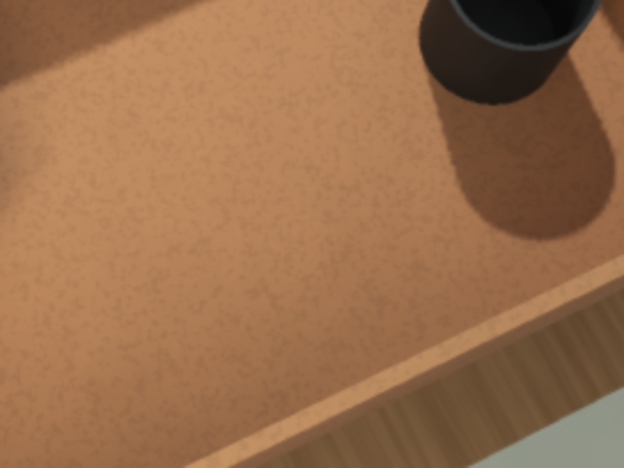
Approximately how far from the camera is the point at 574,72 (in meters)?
0.779

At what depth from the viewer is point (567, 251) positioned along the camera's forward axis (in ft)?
2.461

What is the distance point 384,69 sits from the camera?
76.8 centimetres

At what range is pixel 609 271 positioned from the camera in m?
0.574

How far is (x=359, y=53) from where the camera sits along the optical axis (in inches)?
30.29

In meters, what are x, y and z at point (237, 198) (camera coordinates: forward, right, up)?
(0.739, -0.045, 0.021)

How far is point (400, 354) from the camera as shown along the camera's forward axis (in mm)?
726

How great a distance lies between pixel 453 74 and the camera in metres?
0.745

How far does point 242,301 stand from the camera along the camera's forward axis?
724 mm

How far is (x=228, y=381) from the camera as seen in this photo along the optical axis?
712 mm
